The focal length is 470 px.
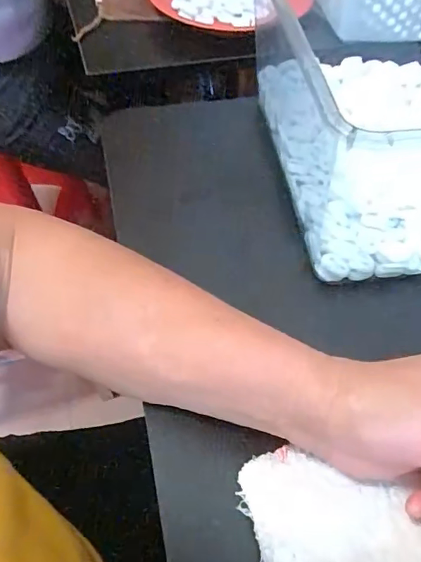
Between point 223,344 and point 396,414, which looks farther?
point 223,344

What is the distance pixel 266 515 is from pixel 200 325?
10.5 cm

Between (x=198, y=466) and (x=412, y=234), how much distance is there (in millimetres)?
231

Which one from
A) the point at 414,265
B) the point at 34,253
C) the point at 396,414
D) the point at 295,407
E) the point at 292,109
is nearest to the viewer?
the point at 396,414

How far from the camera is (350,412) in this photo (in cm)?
20.8

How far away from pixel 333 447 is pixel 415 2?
0.521 meters

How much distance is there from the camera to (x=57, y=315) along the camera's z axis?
0.274 m

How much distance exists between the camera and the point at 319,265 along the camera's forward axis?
13.76 inches

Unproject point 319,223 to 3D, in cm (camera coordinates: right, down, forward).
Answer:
(8.6, -4.3, 36.8)

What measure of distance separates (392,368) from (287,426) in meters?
0.060

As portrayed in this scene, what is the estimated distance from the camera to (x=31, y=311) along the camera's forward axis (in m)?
0.281

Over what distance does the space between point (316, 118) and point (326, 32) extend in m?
0.234

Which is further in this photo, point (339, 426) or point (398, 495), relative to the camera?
point (398, 495)

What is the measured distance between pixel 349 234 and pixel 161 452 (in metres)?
0.208

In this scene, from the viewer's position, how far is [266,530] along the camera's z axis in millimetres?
233

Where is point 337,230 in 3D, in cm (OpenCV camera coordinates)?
(9.8, -3.7, 36.2)

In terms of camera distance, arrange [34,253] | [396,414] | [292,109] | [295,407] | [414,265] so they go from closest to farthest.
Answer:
[396,414]
[295,407]
[34,253]
[414,265]
[292,109]

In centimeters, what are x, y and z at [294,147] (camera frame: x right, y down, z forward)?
(7.4, -11.2, 41.3)

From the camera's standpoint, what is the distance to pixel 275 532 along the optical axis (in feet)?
0.758

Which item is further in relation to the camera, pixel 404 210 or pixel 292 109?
pixel 292 109

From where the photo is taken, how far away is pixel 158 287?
27.3 cm

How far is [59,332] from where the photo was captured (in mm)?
275

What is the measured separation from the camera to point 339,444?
0.715ft
